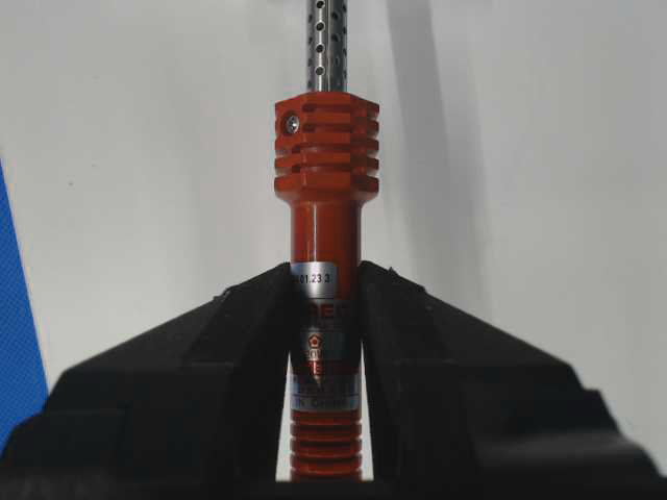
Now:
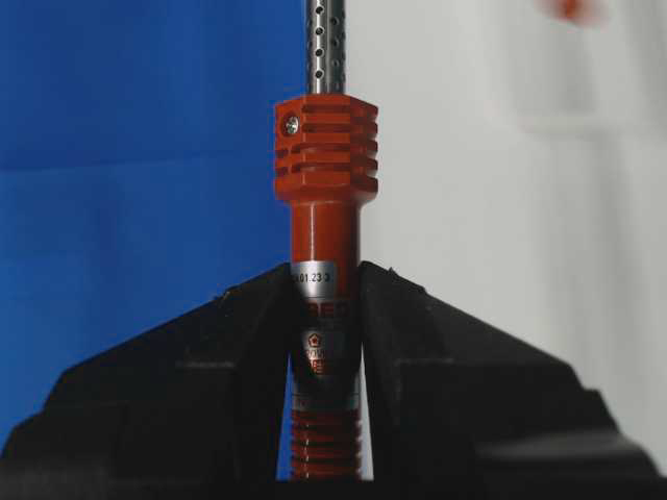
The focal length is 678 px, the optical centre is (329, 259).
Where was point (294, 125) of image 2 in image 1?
moved
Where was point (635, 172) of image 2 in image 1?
[416, 57]
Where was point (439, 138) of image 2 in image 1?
[138, 15]
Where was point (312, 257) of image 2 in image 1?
moved
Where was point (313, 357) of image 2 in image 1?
moved
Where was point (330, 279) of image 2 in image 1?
moved
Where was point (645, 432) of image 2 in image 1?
hidden
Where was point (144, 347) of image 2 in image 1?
on the gripper
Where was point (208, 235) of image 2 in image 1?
out of view
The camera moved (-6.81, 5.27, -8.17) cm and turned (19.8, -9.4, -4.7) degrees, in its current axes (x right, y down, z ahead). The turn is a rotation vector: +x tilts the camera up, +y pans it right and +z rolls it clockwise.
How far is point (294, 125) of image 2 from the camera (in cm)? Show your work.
In image 1: it moved, so can't triangulate
Estimated depth ~ 15.7 cm
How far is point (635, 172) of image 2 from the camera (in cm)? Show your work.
In image 1: (416, 57)
Lens distortion: small
Corrected for the turn = (416, 57) rotated by (-19.8, 9.4, 4.7) degrees = (535, 307)
Shift in y = 307 - 172 = 135 px
Pixels from centre = 307 - 259 = 48 px
Depth = (focal length * move down - pixels from centre * move ahead) / shift = (678 * 5.27 - 48 * (-8.17)) / 135 = (3573.06 - (-392.16)) / 135 = 3965.22 / 135 = 29.4 cm
